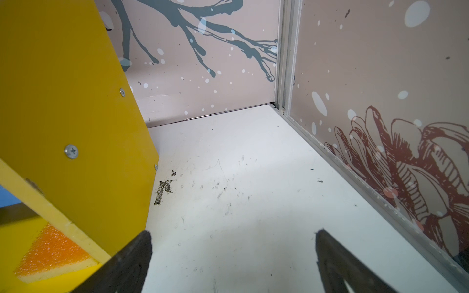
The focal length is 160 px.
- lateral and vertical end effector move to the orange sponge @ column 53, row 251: Left 0.195 metres; down 0.087 metres
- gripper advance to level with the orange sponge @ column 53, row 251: 0.046 metres
